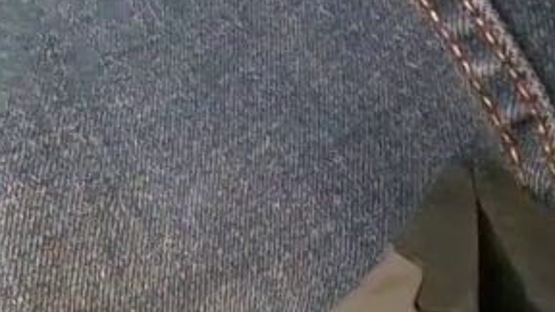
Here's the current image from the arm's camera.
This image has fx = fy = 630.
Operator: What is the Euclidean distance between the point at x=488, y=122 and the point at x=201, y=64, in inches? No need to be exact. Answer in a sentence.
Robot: It comes to 2 inches.
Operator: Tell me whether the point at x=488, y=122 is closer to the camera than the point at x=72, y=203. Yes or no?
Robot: yes
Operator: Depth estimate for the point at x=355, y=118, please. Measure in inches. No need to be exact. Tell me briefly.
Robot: Roughly 4 inches from the viewpoint.
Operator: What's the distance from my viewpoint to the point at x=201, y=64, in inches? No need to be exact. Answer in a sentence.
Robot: It's about 5 inches away.
